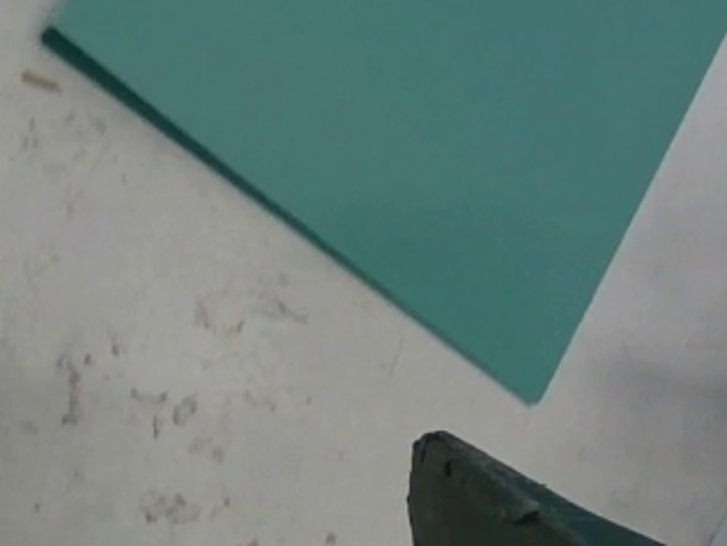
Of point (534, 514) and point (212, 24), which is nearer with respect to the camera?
point (534, 514)

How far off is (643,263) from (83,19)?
0.26 m

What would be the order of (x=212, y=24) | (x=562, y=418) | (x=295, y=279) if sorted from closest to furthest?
(x=212, y=24)
(x=295, y=279)
(x=562, y=418)

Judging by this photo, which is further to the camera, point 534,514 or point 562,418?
point 562,418

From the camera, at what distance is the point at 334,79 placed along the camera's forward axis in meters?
0.34

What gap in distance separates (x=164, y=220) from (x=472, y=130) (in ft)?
0.41

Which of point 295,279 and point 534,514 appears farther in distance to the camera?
point 295,279

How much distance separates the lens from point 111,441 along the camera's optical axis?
303 millimetres

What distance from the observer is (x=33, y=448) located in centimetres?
28.8

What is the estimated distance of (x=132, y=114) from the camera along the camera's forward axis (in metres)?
0.30

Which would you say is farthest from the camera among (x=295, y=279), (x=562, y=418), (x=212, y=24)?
(x=562, y=418)

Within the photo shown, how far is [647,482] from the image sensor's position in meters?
0.44

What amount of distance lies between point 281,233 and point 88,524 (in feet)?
0.37

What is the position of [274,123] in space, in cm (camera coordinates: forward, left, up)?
(32.1, 2.9, 4.7)

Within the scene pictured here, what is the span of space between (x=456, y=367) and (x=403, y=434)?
33 mm

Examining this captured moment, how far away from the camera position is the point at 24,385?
0.936 feet

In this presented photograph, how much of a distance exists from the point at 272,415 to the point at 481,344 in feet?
0.30

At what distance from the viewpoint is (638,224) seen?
16.93 inches

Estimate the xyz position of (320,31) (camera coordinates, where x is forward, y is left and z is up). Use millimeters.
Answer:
(331, 15, 78)

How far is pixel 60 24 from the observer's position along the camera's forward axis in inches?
10.55

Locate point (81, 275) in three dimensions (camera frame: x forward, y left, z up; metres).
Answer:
(0.294, 0.086, 0.000)

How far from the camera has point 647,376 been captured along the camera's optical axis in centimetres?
44.0

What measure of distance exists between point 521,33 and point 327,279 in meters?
0.12
